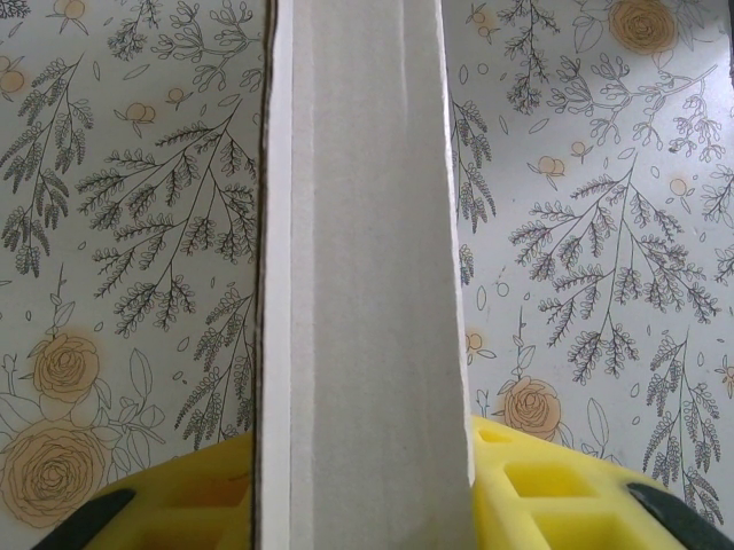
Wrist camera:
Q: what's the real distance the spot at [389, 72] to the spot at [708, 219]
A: 22.1 centimetres
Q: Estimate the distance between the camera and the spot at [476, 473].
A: 6.8 centimetres
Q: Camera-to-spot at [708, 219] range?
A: 22.4 centimetres
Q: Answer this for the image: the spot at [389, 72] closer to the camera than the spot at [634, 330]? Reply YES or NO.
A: YES
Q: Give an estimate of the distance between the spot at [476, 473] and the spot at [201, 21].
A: 24.8 centimetres
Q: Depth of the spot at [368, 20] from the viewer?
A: 8.2 centimetres
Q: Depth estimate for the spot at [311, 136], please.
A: 7.4 centimetres
